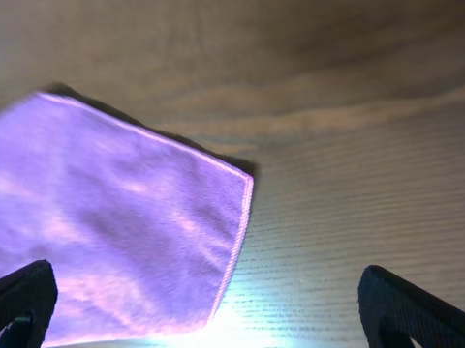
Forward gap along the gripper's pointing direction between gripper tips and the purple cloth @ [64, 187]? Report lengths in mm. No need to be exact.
170 millimetres along the approach axis.

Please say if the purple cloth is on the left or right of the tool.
Pretty sure it's left.

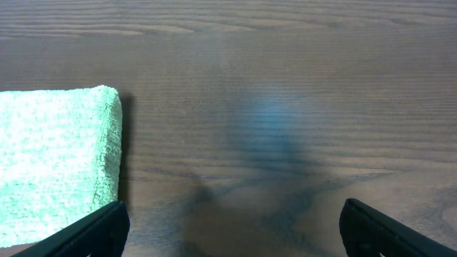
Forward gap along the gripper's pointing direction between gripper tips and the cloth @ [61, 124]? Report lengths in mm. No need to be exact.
83 millimetres along the approach axis.

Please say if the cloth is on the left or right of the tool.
Pretty sure it's left.

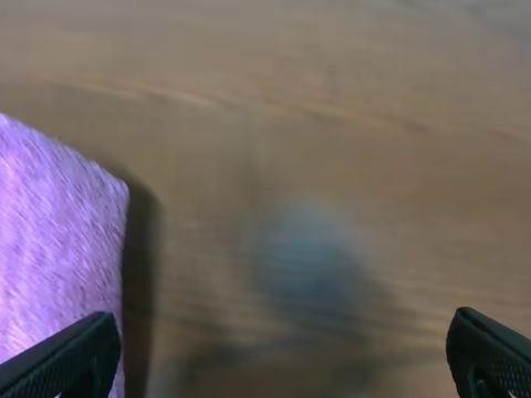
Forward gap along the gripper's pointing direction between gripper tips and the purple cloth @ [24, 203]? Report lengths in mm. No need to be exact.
52 millimetres along the approach axis.

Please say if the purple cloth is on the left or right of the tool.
Pretty sure it's left.

